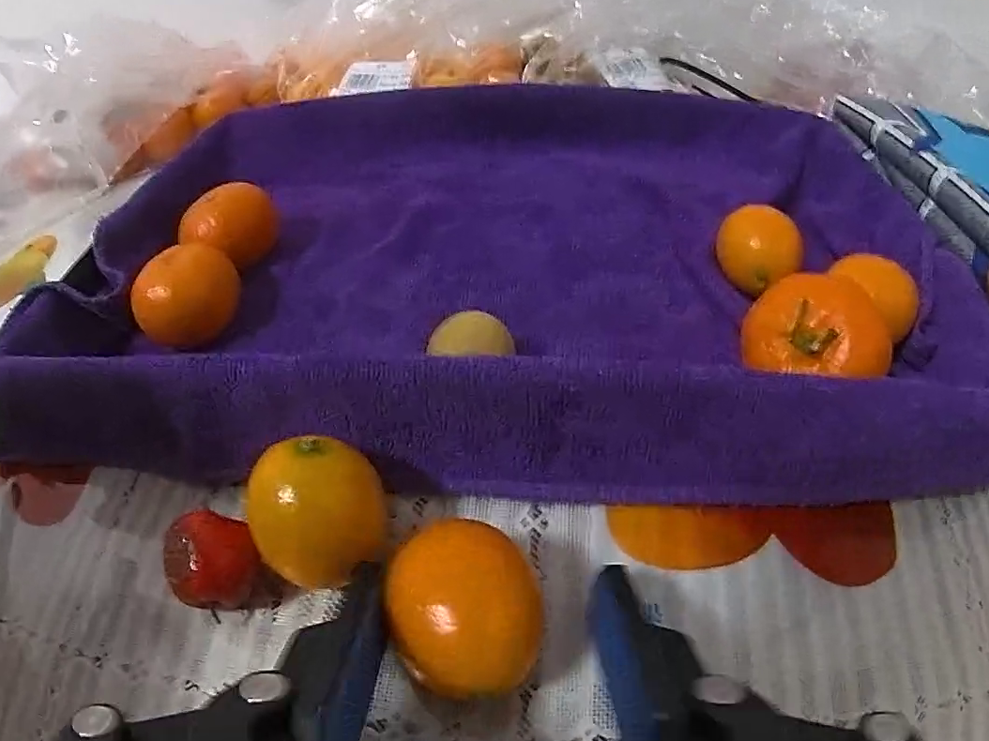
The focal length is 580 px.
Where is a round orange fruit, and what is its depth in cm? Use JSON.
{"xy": [315, 499], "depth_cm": 11.3}
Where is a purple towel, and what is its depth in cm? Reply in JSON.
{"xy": [565, 211], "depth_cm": 22.3}
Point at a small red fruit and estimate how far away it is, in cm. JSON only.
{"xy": [210, 558], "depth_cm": 11.7}
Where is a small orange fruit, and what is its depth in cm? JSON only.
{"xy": [185, 295], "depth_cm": 16.8}
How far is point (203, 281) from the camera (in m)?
0.171
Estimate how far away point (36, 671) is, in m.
0.113
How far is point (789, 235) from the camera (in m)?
0.166
